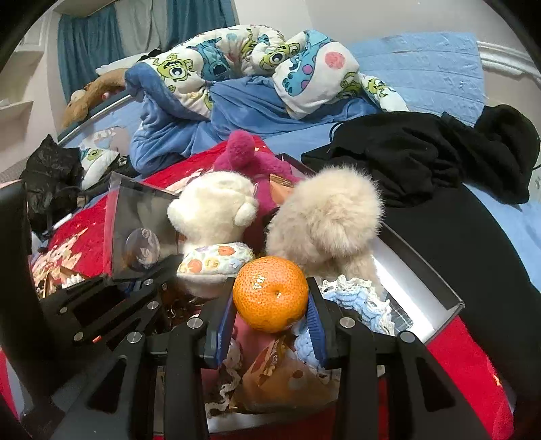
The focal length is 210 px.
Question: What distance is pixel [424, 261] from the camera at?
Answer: It's about 10.4 centimeters away.

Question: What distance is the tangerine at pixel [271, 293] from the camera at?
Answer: It's about 9.4 centimeters away.

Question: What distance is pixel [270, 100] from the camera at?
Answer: It's about 71.8 centimeters away.

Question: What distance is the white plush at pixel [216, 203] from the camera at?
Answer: It's about 13.8 centimeters away.

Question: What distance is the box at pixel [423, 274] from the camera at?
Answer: It's about 10.6 centimeters away.

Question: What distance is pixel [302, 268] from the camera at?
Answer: It's about 12.2 centimeters away.

